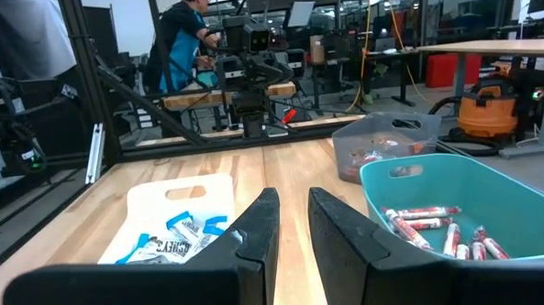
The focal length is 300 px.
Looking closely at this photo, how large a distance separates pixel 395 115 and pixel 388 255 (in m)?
0.606

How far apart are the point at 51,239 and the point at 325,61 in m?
3.942

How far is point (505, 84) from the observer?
2.578m

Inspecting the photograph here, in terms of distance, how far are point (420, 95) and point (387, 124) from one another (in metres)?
4.310

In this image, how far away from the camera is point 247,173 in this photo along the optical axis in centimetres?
60.6

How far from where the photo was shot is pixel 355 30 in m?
3.888

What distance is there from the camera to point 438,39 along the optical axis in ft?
15.412

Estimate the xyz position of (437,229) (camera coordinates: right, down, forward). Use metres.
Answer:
(0.203, 0.095, 0.364)

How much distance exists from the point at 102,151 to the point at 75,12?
30.9 cm

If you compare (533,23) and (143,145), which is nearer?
(143,145)

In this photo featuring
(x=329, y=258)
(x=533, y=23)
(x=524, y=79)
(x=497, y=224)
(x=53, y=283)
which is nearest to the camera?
(x=53, y=283)

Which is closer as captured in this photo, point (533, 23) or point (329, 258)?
point (329, 258)

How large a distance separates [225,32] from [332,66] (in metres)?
3.975

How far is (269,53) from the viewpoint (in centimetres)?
58.9

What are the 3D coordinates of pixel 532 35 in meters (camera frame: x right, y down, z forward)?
(2.847, -1.281, 3.218)

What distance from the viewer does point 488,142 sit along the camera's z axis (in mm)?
2605

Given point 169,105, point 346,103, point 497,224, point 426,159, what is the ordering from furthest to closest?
point 346,103, point 169,105, point 426,159, point 497,224

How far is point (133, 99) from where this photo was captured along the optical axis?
693 millimetres

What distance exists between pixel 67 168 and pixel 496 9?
235.39 inches

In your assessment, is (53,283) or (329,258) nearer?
(53,283)

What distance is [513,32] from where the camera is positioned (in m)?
3.640

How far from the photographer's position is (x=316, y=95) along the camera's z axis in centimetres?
430.4

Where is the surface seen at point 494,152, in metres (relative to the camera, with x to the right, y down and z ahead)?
(1.856, 0.000, 2.456)
